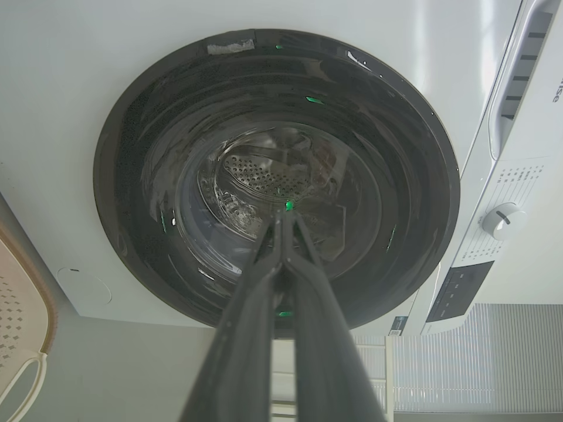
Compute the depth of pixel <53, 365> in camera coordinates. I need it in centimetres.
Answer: 60.5 centimetres.
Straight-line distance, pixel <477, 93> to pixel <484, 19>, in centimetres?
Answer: 8.1 centimetres.
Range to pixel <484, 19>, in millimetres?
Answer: 279 millimetres.
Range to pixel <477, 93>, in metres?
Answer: 0.328 metres.
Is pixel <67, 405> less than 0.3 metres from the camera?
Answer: No.
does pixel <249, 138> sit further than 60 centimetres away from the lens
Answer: No.
